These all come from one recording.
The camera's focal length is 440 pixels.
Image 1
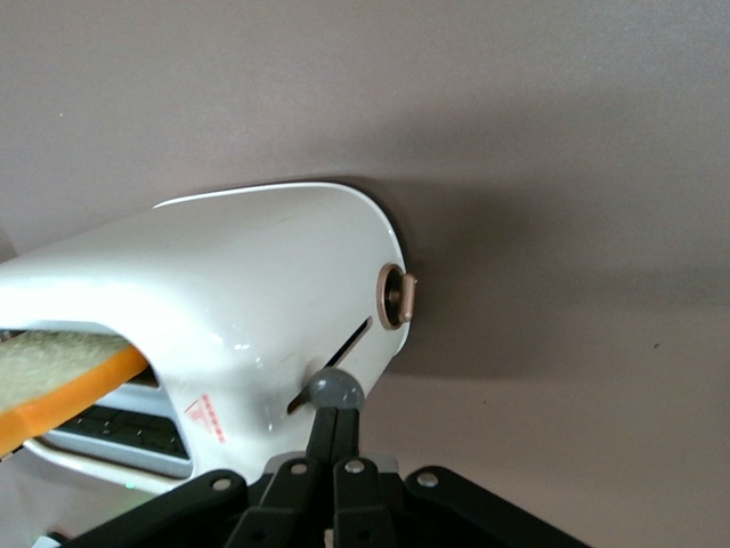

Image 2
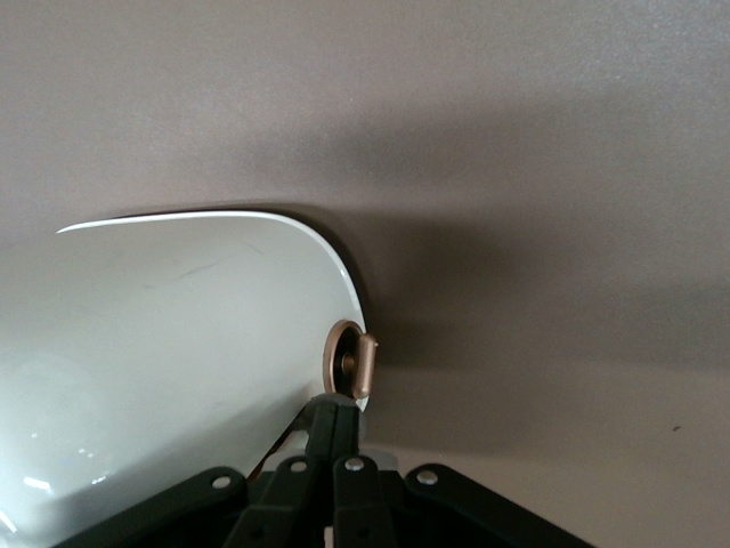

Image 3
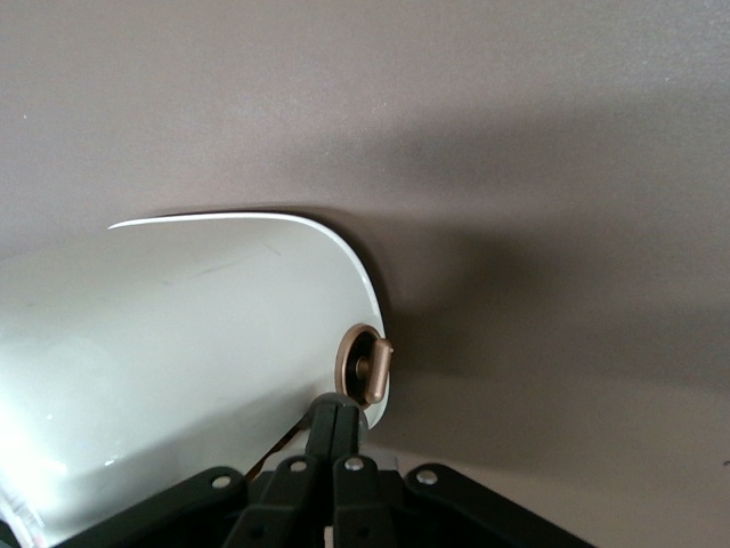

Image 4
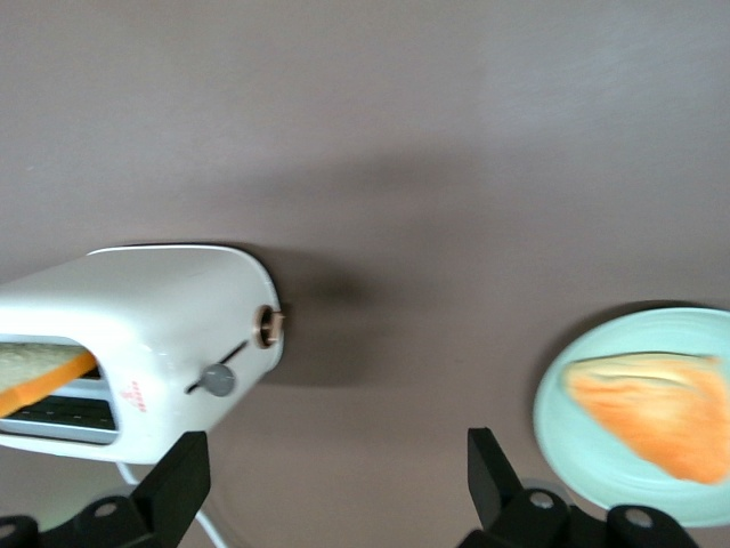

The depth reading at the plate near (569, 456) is 15 inches.
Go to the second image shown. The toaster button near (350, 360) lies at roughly 8 inches from the camera.
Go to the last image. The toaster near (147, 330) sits 11 inches from the camera.
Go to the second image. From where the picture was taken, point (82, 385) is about 5 inches away.
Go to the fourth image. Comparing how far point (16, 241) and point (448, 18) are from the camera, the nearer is point (448, 18).
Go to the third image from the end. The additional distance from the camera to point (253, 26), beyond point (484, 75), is 1 inch.
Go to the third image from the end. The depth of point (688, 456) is 8 inches.
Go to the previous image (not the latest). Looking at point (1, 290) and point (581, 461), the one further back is point (581, 461).
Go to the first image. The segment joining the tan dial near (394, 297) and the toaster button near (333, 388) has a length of 4 inches.
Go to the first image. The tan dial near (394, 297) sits 10 inches from the camera.
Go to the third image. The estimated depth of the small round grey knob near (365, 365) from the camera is 8 inches.
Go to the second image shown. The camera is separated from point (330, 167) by 8 inches.
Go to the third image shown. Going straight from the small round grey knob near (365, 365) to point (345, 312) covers 1 inch.
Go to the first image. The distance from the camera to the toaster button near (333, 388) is 7 inches.
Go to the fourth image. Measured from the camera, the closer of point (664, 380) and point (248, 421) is point (664, 380).
